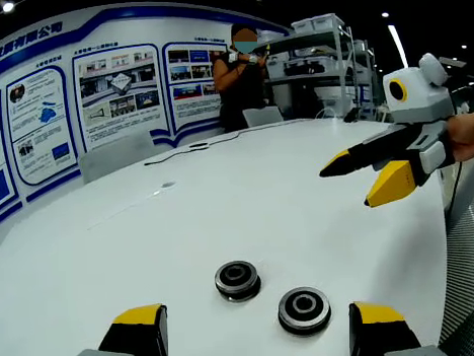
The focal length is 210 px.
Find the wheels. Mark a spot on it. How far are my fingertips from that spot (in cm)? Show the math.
Where the fingertips would meet: at (261, 307), depth ≈ 11.6 cm
Wheels: at (237, 279), depth ≈ 19.2 cm
Ahead = object depth − fingertip depth = 19.2 − 11.6 = 7.6 cm
Right of the fingertips ≈ -2.0 cm
Down from the fingertips ≈ 0.9 cm
Total distance = √(ahead² + right² + down²) = √(7.6² + (-2.0)² + 0.9²) = 7.9 cm
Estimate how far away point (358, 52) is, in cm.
240.6
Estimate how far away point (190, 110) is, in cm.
227.5
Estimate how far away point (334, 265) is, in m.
0.217
